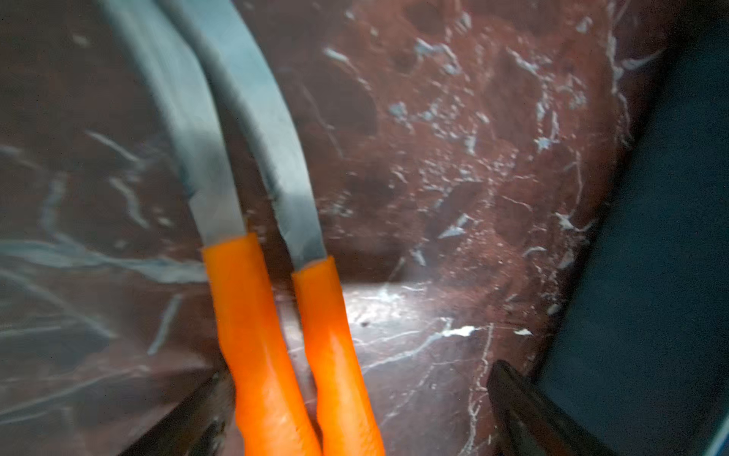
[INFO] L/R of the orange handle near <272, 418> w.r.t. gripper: Left.
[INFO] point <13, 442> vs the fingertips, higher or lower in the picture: Lower.
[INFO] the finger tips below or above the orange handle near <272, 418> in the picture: Above.
